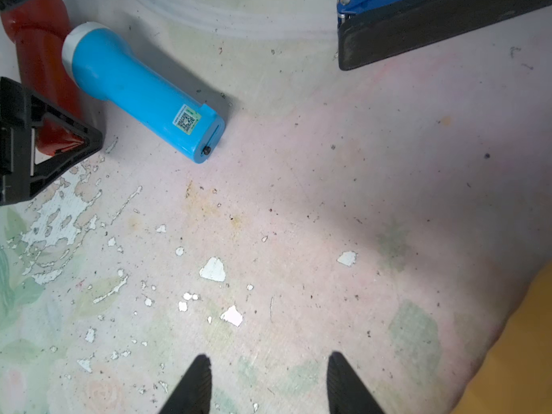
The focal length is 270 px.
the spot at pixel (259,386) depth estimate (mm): 198
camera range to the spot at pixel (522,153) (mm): 179
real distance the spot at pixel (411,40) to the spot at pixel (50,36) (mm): 258
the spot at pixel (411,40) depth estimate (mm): 173
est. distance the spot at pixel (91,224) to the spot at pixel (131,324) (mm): 88
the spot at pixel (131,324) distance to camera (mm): 217
